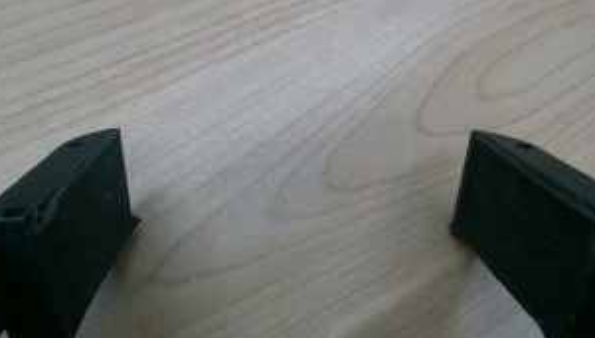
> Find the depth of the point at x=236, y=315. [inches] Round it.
From where the picture was taken, the point at x=236, y=315 is about 4 in away.
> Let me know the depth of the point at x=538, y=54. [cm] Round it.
Seen from the camera, the point at x=538, y=54 lies at a depth of 13 cm.
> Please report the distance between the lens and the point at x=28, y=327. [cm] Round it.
Measured from the camera, the point at x=28, y=327 is 6 cm away.
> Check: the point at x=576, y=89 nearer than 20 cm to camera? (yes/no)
Yes.
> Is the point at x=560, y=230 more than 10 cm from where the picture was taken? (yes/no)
No.
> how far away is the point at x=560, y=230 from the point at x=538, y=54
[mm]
Taking depth into account, the point at x=538, y=54 and the point at x=560, y=230 are 78 mm apart.
